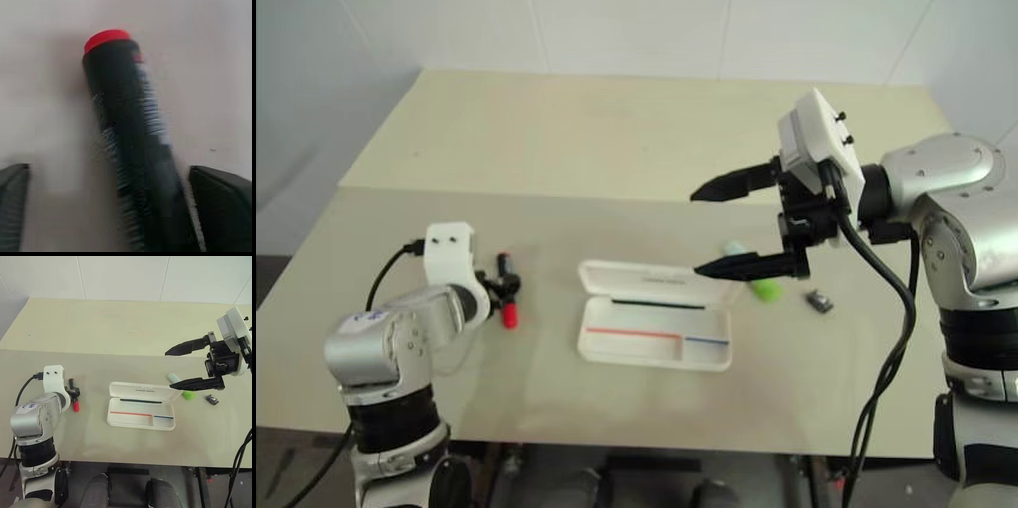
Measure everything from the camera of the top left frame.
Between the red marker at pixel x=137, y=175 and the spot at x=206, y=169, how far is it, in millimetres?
about 22 millimetres
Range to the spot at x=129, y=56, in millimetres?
about 98 millimetres
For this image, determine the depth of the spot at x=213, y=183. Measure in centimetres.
about 9.0 centimetres
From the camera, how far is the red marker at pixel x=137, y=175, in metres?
about 0.092 metres
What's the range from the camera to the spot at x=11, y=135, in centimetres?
about 10.1 centimetres
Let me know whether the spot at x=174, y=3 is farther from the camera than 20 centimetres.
nope
